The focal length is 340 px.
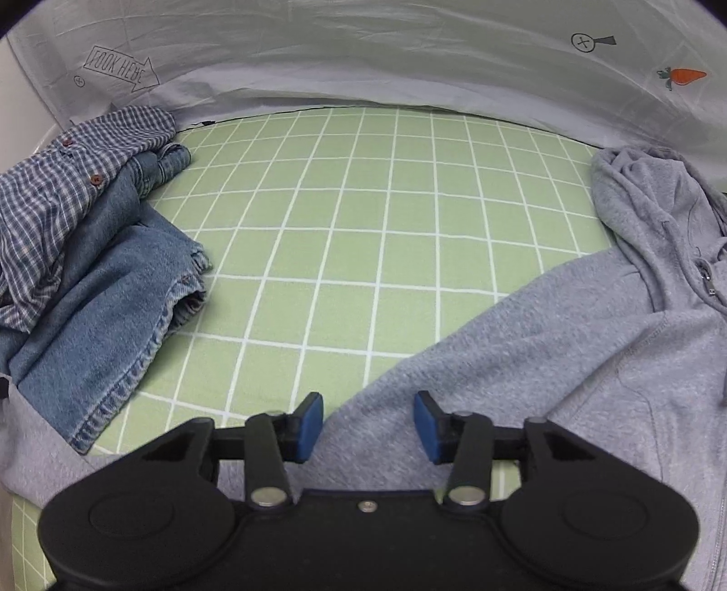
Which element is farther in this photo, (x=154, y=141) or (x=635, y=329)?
(x=154, y=141)

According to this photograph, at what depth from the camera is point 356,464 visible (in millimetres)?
134

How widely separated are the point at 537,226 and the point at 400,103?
0.21 metres

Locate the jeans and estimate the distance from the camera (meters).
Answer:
(105, 318), 0.189 meters

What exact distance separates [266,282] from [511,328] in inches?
6.10

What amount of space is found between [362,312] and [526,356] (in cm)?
9.8

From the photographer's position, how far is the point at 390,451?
13.5cm

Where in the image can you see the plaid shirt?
(59, 181)

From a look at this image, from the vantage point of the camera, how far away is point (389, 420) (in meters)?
0.14

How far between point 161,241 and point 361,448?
0.653 feet

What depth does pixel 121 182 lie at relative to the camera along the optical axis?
8.67 inches

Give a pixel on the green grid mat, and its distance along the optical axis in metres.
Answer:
[373,237], 0.233 metres

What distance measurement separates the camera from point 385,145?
293 mm

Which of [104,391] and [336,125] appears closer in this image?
[104,391]

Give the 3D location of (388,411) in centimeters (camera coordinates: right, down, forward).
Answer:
(0.7, 4.2, 14.3)

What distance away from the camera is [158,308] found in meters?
0.19

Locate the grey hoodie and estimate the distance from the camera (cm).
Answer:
[590, 345], 15.2 cm

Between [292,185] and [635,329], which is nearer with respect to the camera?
[635,329]

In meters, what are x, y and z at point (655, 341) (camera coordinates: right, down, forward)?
(0.173, 0.016, 0.151)

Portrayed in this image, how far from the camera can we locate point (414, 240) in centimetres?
22.9

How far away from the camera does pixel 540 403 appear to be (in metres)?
0.14
